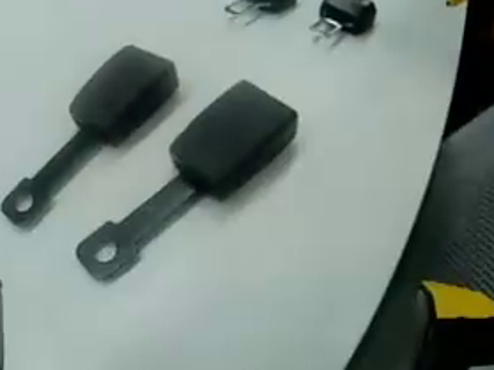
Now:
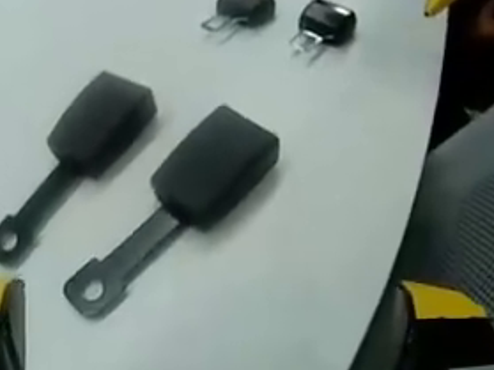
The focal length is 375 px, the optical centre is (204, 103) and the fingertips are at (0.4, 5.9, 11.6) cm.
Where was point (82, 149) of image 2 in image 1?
[102, 118]
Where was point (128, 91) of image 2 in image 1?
[151, 64]
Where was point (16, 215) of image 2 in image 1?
[33, 177]
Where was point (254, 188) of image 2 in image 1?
[271, 161]
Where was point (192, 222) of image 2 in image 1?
[208, 191]
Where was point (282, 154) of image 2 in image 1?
[300, 130]
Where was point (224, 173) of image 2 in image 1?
[242, 145]
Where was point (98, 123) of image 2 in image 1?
[120, 93]
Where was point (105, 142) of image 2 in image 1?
[125, 112]
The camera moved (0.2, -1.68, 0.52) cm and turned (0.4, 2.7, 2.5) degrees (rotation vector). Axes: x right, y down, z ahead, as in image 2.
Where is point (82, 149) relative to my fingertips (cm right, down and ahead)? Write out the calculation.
Match in image 1: (102, 118)
Lens distortion: too large to triangulate
Depth by eye ≈ 23.5 cm
Right of the camera ≈ -8.0 cm
Down from the camera ≈ 3.0 cm
From the fingertips = (right, down, depth) - fingertips = (-8.0, 3.0, 23.5) - (0.4, 5.9, 11.6) = (-8.4, -2.9, 11.9) cm
Between the fingers? no
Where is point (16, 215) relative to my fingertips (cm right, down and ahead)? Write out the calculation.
Match in image 1: (33, 177)
Lens distortion: too large to triangulate
Depth by eye ≈ 21.4 cm
Right of the camera ≈ -12.2 cm
Down from the camera ≈ 7.2 cm
From the fingertips = (right, down, depth) - fingertips = (-12.2, 7.2, 21.4) - (0.4, 5.9, 11.6) = (-12.6, 1.3, 9.8) cm
Between the fingers? no
